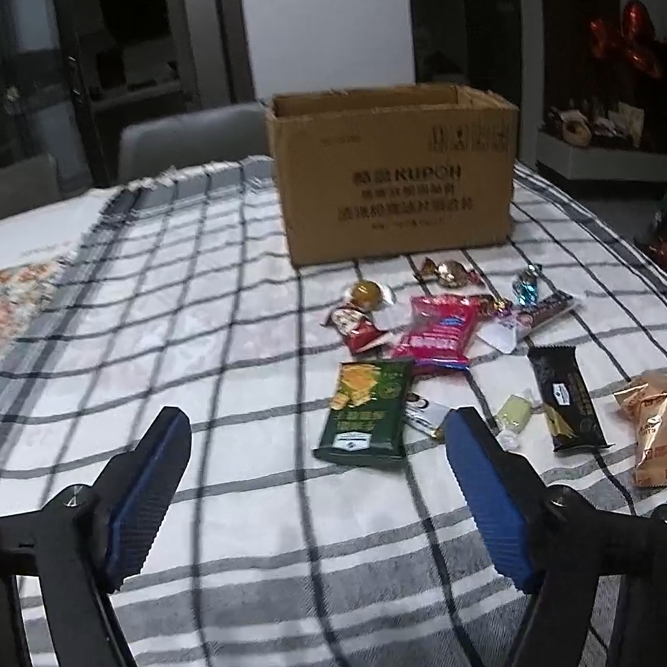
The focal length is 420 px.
Question: The green packet at pixel (362, 434) is how far from the camera?
A: 12 centimeters
B: 23 centimeters
C: 42 centimeters
D: 79 centimeters
Answer: B

Question: To pick up the green packet at pixel (362, 434), how wide is it across?
A: 5 centimeters
B: 10 centimeters
C: 2 centimeters
D: 22 centimeters
Answer: A

Question: Which is closer: the tan biscuit packet at pixel (656, 400), the brown cardboard box at pixel (396, 170)?
A: the brown cardboard box
B: the tan biscuit packet
Answer: B

